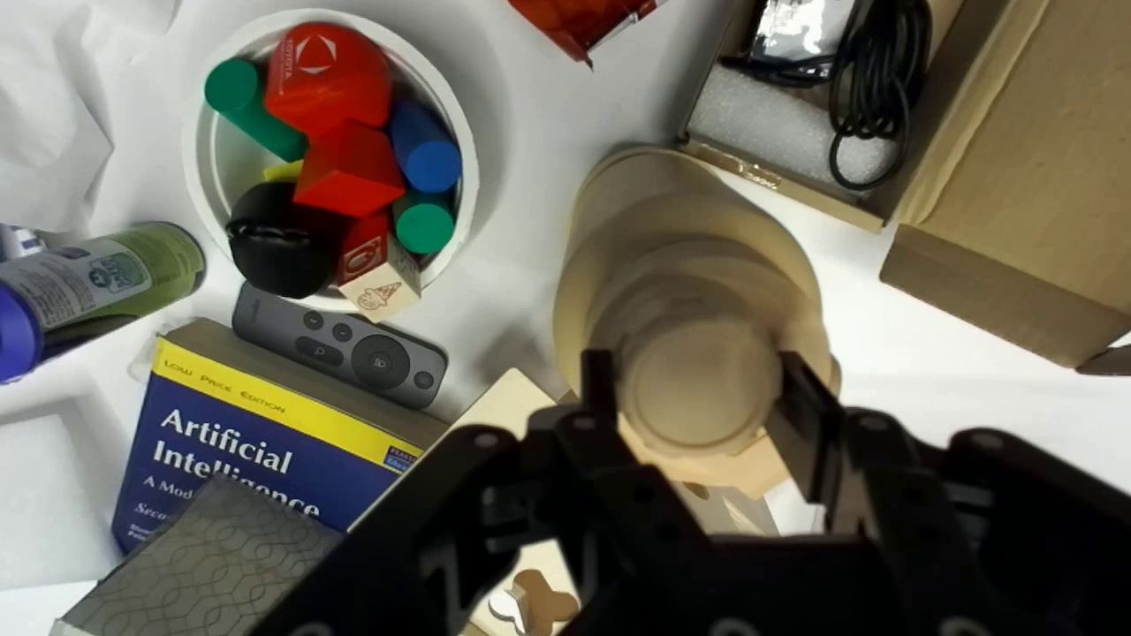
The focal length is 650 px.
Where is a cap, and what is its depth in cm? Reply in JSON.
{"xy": [21, 336], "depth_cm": 28.9}
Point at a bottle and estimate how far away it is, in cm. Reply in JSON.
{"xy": [84, 288], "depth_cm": 32.3}
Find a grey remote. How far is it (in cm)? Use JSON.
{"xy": [336, 343], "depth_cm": 42.7}
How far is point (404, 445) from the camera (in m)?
0.407
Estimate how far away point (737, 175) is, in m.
0.389
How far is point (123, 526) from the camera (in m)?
0.438
